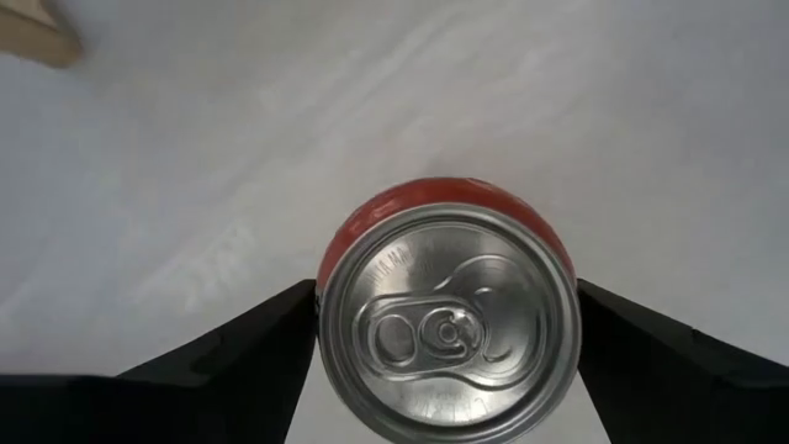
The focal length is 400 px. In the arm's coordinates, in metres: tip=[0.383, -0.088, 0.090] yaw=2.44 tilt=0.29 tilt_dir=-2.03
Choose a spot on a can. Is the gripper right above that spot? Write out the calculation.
Can: at (450, 313)
Where the gripper would land: (435, 295)
Gap right in the image ≈ 0.003 m
Gap up in the image ≈ 0.001 m
Image right, in the arm's axes = (cos(yaw), sin(yaw)) = (cos(2.44), sin(2.44)) = (-0.764, 0.645)
Image up, in the arm's axes = (-sin(yaw), cos(yaw)) = (-0.645, -0.764)
Move = gap right · image right + gap up · image up = 0.003 · (-0.764, 0.645) + 0.001 · (-0.645, -0.764) = (-0.003, 0.001) m
New position = tip + move = (0.383, -0.088) + (-0.003, 0.001) = (0.380, -0.087) m
Distance to move = √((-0.003)² + 0.001²) = 0.003 m
Lined up (within 0.02 m)? 0.003 < 0.02, so yes
